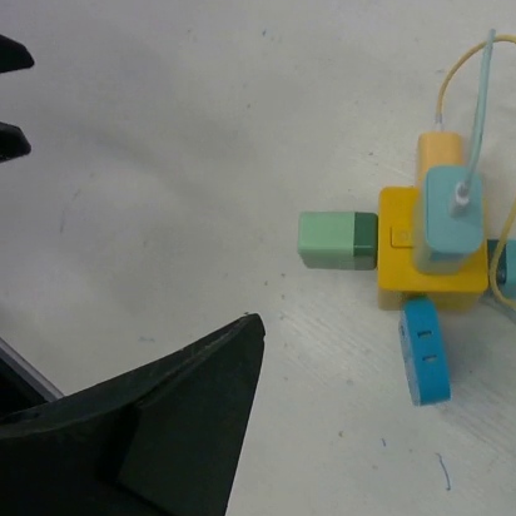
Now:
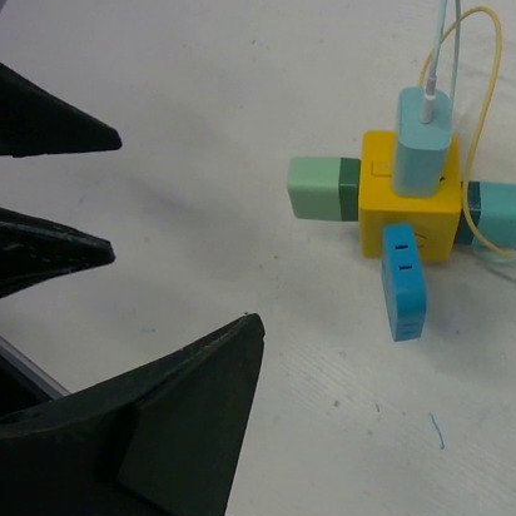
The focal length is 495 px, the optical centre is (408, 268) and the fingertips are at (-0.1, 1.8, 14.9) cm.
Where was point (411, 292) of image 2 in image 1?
[434, 381]
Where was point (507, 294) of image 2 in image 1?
out of view
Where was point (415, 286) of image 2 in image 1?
[438, 375]
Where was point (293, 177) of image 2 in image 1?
[303, 237]
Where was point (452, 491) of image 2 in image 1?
out of view
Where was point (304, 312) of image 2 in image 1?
[311, 340]
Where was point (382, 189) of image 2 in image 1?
[402, 265]
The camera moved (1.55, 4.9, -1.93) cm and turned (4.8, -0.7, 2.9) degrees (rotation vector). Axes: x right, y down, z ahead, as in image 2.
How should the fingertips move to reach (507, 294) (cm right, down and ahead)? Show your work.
Match in image 1: out of view, so can't triangulate
Depth ~ 33.0 cm
Right of the camera = (x - centre x) * depth / focal length = (507 - 408) * 33.0 / 495 = 6.6 cm
Down from the camera = (y - centre y) * depth / focal length = (294 - 268) * 33.0 / 495 = 1.7 cm
From the fingertips = (right, down, depth) - fingertips = (6.6, 1.7, 33.0) - (-0.1, 1.8, 14.9) = (6.7, -0.1, 18.1) cm
Between the fingers? no
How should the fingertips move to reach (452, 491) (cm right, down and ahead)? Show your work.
Match in image 1: out of view, so can't triangulate
Depth ~ 31.5 cm
Right of the camera = (x - centre x) * depth / focal length = (452 - 408) * 31.5 / 495 = 2.8 cm
Down from the camera = (y - centre y) * depth / focal length = (491 - 268) * 31.5 / 495 = 14.2 cm
From the fingertips = (right, down, depth) - fingertips = (2.8, 14.2, 31.5) - (-0.1, 1.8, 14.9) = (2.9, 12.4, 16.6) cm
Between the fingers? no
